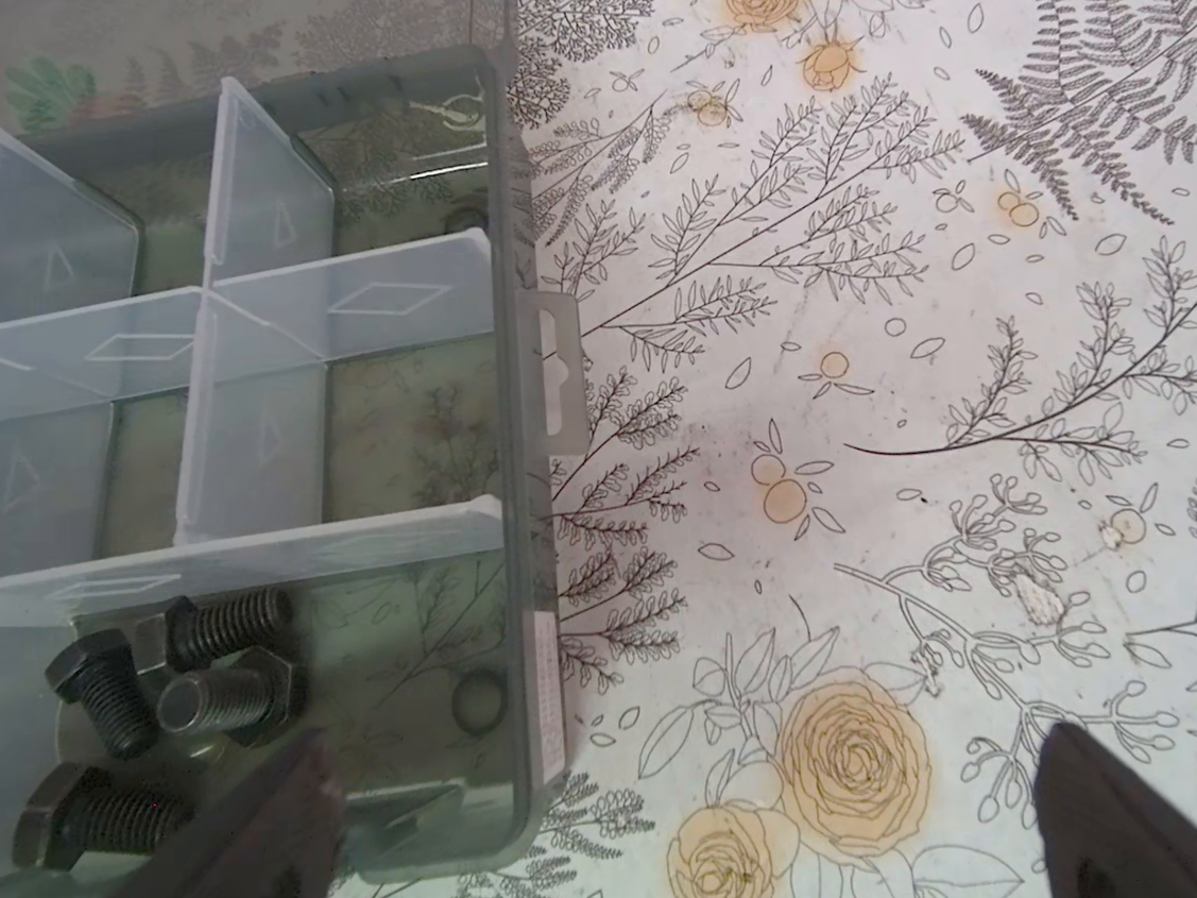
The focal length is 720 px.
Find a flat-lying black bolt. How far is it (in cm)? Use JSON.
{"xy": [88, 674], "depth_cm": 19.4}
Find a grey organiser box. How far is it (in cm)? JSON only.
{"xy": [131, 333], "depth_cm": 19.9}
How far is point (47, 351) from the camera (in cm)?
19.9
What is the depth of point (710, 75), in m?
0.262
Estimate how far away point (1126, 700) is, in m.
0.185
